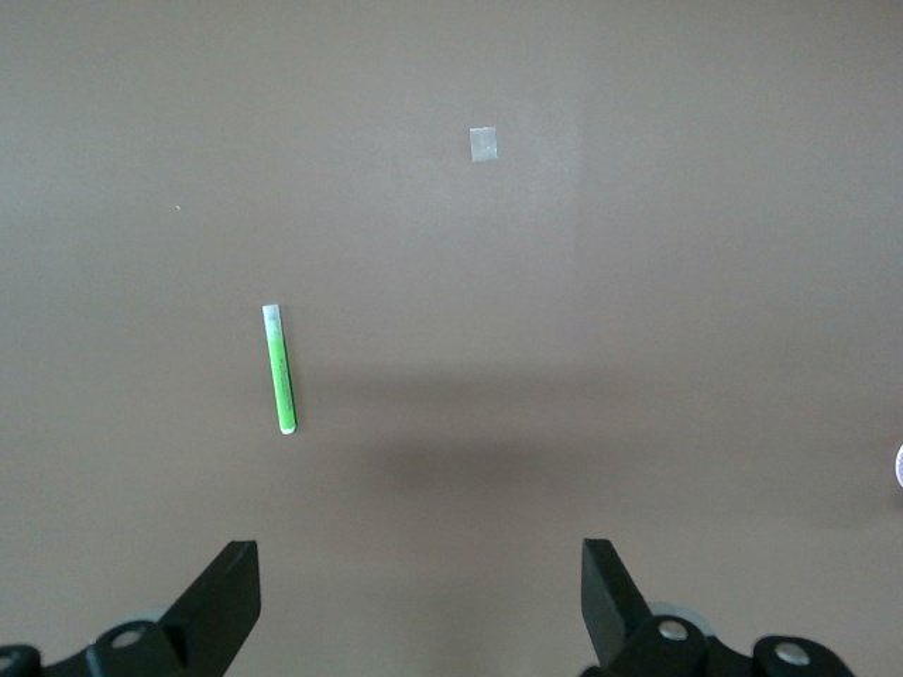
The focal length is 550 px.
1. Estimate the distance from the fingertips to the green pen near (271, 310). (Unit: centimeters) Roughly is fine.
Roughly 42 centimetres.
